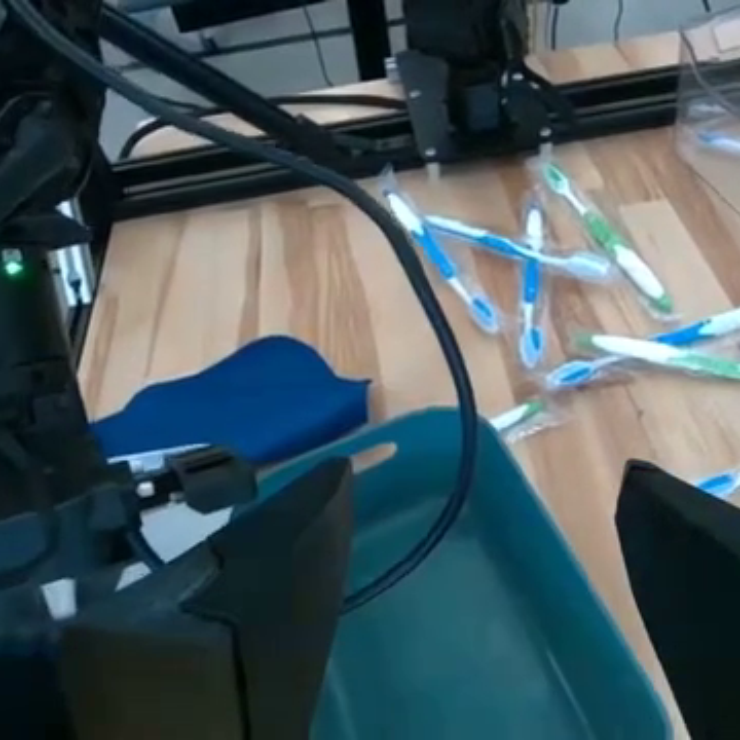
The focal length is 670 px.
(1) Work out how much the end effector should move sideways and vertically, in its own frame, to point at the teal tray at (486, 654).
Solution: right by 2.2 cm; down by 20.7 cm
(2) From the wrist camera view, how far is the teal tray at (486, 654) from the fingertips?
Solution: roughly 27.5 cm
